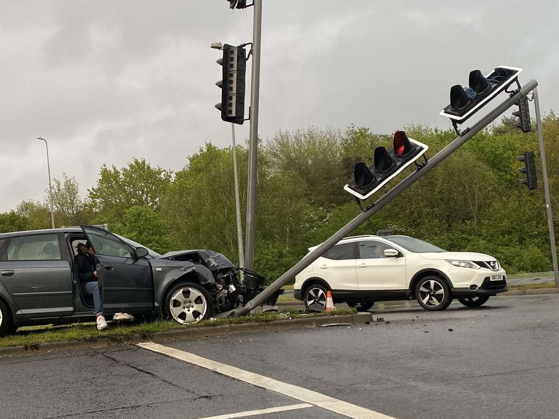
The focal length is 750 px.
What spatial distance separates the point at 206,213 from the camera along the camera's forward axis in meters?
55.8

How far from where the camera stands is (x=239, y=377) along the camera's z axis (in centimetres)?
735

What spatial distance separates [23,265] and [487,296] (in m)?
9.22

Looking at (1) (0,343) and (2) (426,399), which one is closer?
(2) (426,399)

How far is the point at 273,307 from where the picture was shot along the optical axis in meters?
13.2

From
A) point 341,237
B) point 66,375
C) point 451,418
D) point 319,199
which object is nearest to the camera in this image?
point 451,418

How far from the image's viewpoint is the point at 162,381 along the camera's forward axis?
7291 millimetres

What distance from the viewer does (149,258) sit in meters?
11.5

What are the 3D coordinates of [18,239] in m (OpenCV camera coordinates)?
(-4.02, 0.46, 11.40)

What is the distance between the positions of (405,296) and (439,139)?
169ft

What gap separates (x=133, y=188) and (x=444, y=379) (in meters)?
70.4

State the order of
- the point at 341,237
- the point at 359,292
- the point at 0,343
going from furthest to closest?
the point at 359,292 > the point at 341,237 > the point at 0,343

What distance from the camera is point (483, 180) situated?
50.8 metres

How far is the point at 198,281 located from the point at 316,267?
17.4 ft

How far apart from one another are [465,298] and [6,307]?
989cm

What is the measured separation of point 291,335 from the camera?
34.3 feet

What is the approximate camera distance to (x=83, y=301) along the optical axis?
1118 centimetres

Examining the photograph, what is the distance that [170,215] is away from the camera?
189ft

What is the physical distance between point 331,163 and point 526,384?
57.2 m

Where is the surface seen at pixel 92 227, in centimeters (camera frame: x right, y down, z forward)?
(-282, 28, 1118)

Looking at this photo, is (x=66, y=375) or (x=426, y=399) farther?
(x=66, y=375)

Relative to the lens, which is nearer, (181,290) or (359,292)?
(181,290)

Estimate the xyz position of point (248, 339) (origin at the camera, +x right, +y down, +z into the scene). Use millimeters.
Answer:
(-426, 1770, 10138)
